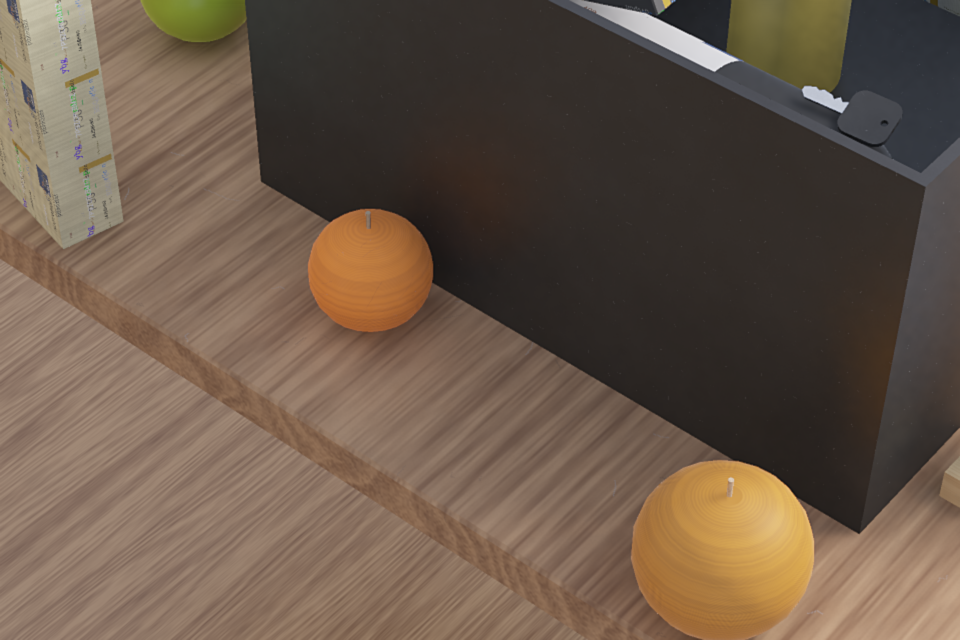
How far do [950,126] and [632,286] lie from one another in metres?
0.301

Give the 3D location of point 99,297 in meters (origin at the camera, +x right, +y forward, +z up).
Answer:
(-0.204, 1.176, 0.012)

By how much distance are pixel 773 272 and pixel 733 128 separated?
74 mm

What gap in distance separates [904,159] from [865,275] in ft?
1.029

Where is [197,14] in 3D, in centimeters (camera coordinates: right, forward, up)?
(-16.6, 128.7, 18.0)

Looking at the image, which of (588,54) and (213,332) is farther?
(213,332)

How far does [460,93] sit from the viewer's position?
106.9 cm

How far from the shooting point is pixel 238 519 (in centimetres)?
193.8

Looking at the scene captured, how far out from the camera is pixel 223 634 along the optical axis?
1.847 metres

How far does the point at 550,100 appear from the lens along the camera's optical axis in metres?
1.026

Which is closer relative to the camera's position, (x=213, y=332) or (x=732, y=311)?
(x=732, y=311)

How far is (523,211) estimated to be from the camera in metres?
1.087

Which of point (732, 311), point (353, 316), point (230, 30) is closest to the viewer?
point (732, 311)

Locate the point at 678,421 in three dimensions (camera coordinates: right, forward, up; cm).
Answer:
(9.9, 109.7, -5.1)

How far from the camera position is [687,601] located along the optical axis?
3.160 ft

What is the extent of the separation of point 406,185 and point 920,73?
1.145ft

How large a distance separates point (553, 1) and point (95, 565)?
1.046 m

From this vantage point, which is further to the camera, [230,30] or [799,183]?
[230,30]

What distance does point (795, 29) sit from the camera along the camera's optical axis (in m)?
1.243

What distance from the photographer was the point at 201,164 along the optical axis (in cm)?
124.6

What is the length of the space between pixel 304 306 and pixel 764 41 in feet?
1.024

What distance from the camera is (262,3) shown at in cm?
113.9

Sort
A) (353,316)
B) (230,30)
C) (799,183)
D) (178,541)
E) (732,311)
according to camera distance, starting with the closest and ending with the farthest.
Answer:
(799,183) < (732,311) < (353,316) < (230,30) < (178,541)
